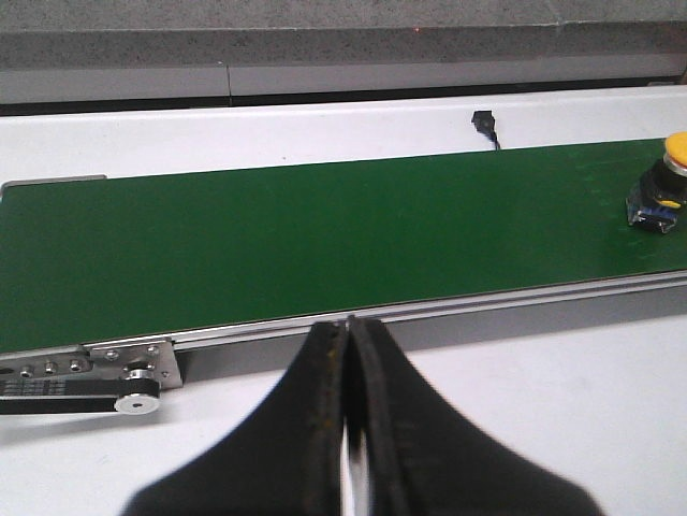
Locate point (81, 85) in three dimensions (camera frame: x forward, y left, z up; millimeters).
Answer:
(562, 279, 157)

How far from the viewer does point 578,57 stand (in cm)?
64.1

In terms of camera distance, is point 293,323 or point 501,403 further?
point 501,403

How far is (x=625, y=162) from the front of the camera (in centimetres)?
47.7

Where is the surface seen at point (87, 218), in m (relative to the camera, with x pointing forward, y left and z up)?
(0.396, 0.192, 0.012)

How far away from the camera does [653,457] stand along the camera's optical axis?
1.230 ft

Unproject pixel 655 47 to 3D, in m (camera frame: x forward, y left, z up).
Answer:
(0.637, -0.373, 0.223)

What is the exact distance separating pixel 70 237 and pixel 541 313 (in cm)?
37.7

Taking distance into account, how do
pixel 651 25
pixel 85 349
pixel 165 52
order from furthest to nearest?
pixel 651 25, pixel 165 52, pixel 85 349

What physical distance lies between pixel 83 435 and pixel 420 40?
1.584 feet

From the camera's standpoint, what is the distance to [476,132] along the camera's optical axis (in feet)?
1.986

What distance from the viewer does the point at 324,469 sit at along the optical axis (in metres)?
0.064

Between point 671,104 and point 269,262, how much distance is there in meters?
0.580

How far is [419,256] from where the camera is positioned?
392 millimetres

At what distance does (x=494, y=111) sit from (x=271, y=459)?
0.626m

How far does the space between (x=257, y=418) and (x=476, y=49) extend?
1.940ft

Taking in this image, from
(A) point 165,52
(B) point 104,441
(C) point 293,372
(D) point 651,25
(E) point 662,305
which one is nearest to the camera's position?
(C) point 293,372

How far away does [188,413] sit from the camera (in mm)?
376

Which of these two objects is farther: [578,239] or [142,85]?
[142,85]

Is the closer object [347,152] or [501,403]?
[501,403]

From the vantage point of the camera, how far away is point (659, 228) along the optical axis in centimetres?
41.8

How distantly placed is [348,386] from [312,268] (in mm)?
274

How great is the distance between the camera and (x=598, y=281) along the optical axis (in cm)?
38.7
